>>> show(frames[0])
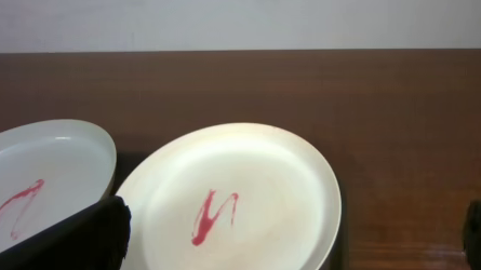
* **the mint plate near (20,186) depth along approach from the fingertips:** 7.6 in
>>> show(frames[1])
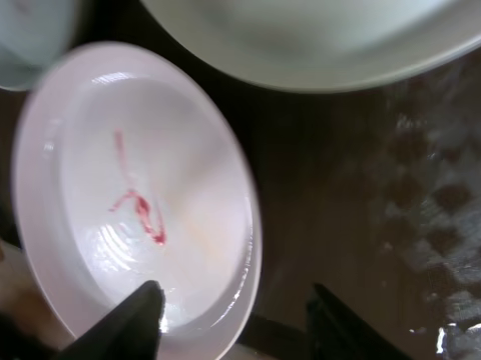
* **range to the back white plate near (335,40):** 5.1 in
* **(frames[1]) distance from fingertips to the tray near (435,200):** 3.5 in
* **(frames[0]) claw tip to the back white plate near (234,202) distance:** 9.3 in
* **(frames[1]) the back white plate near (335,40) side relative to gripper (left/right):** right
